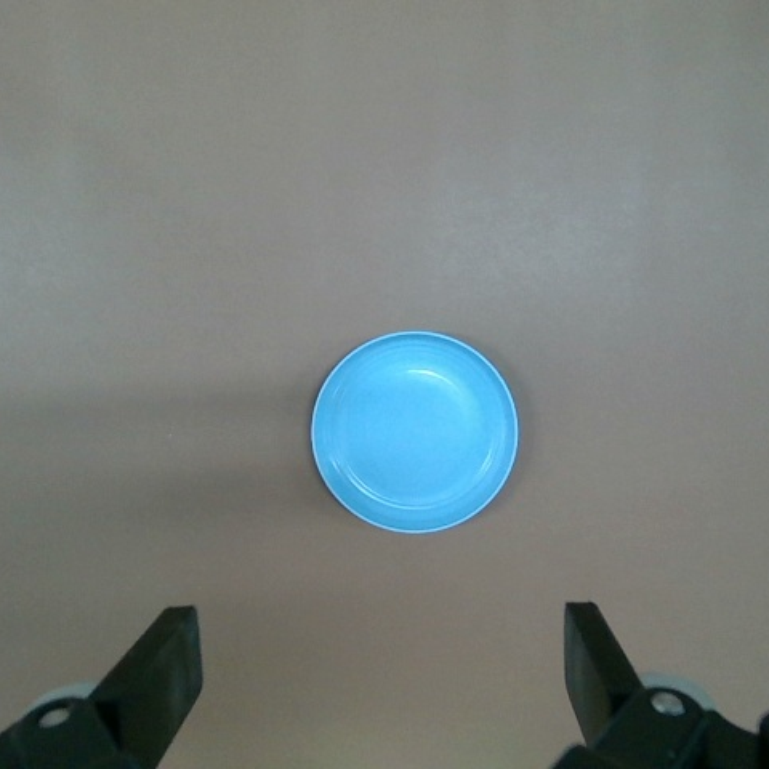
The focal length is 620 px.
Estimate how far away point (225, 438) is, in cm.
61.7
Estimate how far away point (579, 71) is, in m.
0.572
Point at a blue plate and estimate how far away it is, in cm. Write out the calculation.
Location: (417, 431)
Edges: (311, 432), (518, 432)
Size in the image = 518 - 311 = 207 px
Physical size: about 19.8 cm
Depth = focal length * physical size / size in the image = 620 * 19.8 / 207 = 59.3 cm
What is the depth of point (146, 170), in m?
0.583
